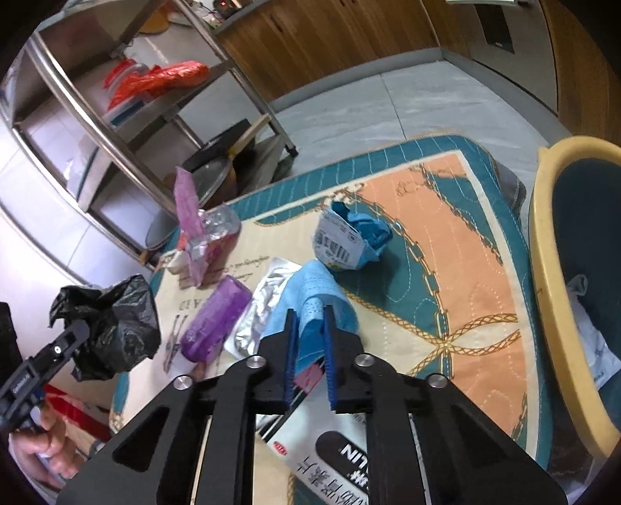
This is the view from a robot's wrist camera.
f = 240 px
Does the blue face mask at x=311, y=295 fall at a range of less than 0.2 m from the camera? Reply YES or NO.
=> YES.
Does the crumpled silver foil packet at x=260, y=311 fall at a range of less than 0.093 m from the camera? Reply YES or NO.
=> NO.
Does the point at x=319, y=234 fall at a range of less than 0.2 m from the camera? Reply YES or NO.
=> YES.
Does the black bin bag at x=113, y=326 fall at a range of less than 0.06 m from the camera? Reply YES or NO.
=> NO.
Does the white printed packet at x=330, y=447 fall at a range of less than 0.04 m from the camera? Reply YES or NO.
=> NO.
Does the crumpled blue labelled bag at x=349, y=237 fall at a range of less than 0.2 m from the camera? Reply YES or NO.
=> YES.
